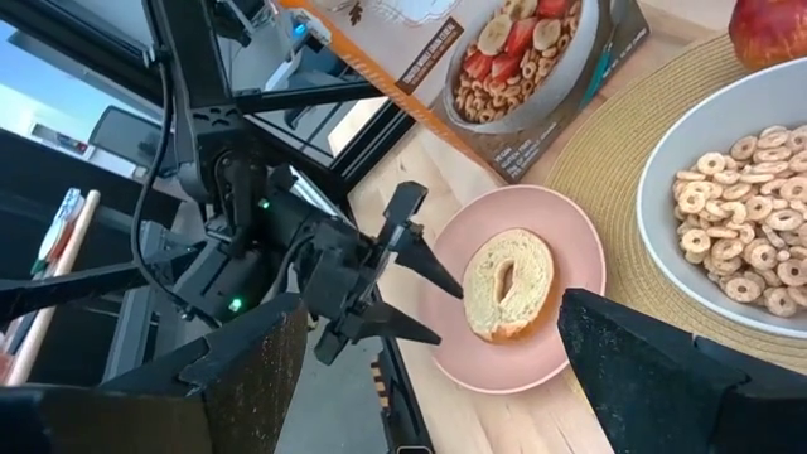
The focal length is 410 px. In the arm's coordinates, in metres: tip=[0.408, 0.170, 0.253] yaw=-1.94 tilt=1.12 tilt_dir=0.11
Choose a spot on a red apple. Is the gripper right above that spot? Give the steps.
Red apple: pixel (769, 20)
Going straight down, the gripper lands at: (687, 413)
Offset right in the image ≈ 0.130 m
Offset up in the image ≈ 0.206 m
Image right, in the arm's axes = (cos(yaw), sin(yaw)) = (cos(-1.94), sin(-1.94)) = (-0.361, -0.933)
Image up, in the arm's axes = (-sin(yaw), cos(yaw)) = (0.933, -0.361)
Move = offset right × image right + offset up × image up = 0.130 × (-0.361, -0.933) + 0.206 × (0.933, -0.361) = (0.145, -0.196) m
Target = tip + move = (0.408, 0.170) + (0.145, -0.196) = (0.553, -0.026) m
Distance to move = √(0.145² + (-0.196)²) = 0.244 m
Lined up (within 0.02 m)? 0.244 ≥ 0.02, so no
